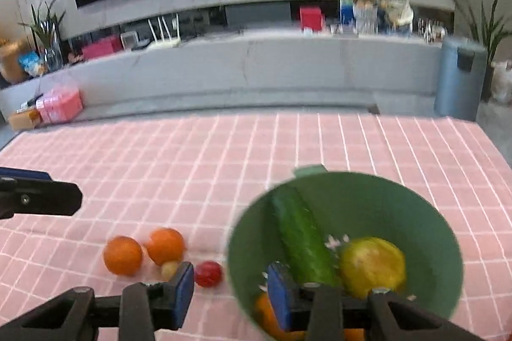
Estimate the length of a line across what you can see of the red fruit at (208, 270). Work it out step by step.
Actual span ≈ 2.8 cm
Opposite edges: (208, 260), (208, 288)
Apparent span = 288 - 260 = 28 px
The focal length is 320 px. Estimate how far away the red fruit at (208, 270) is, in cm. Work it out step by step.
Distance = focal length · actual span / apparent span = 320 · 2.8 / 28 = 32.0 cm
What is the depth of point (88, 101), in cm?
192.9
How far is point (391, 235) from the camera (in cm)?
28.9
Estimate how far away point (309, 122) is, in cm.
54.0
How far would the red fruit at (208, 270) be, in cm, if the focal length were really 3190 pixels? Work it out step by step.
Distance = focal length · actual span / apparent span = 3190 · 2.8 / 28 = 319.0 cm
